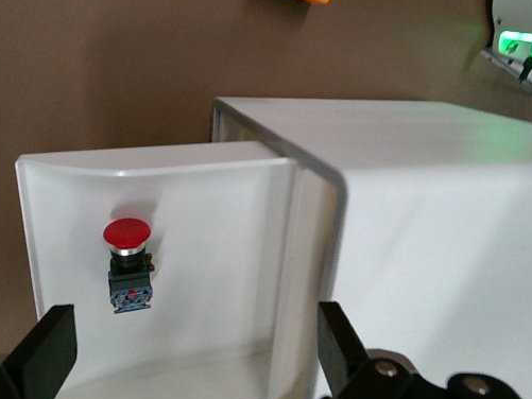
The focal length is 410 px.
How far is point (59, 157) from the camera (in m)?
0.30
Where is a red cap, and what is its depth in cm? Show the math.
Location: (126, 232)
Endpoints: (103, 233), (150, 233)
Size in the image = 150 - 103 = 47 px
True size: about 3.8 cm
Distance = focal length * true size / size in the image = 410 * 3.8 / 47 = 33.1 cm
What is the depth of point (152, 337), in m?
0.42
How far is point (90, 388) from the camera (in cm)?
41.1
